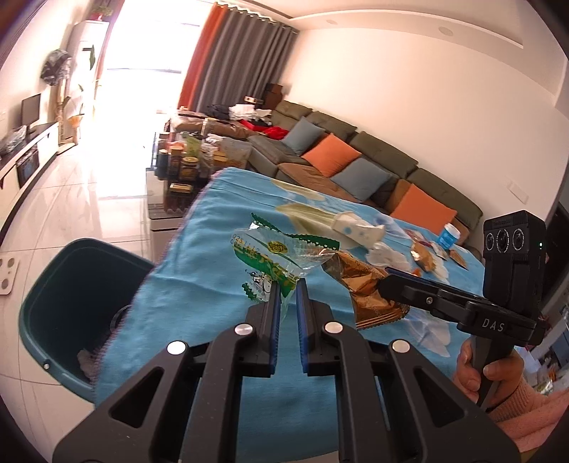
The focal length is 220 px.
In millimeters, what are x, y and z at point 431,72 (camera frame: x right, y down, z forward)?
(1417, -1544, 1374)

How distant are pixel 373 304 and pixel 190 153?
1.16m

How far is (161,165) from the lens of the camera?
1012 mm

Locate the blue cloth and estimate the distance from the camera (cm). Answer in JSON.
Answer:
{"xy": [199, 285], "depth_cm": 19.0}

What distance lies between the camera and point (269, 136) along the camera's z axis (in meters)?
2.41

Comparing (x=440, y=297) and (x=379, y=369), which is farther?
(x=440, y=297)

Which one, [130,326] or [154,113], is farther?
[154,113]

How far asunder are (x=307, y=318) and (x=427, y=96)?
7.662 feet

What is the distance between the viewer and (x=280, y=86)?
120.90 inches

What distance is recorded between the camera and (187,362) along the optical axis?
61 mm

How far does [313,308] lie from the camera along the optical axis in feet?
0.30

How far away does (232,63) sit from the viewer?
2710 mm

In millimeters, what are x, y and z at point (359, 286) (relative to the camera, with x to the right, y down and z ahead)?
(53, 42, 153)

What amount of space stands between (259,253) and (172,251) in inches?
5.47

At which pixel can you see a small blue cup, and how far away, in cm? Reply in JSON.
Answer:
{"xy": [448, 236], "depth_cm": 51.1}

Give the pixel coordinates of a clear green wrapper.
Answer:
(277, 253)

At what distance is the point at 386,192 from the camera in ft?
5.39

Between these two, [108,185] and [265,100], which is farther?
[265,100]

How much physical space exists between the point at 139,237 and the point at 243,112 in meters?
2.24

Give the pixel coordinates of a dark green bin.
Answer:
(67, 295)

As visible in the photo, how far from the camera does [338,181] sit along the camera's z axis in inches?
69.98
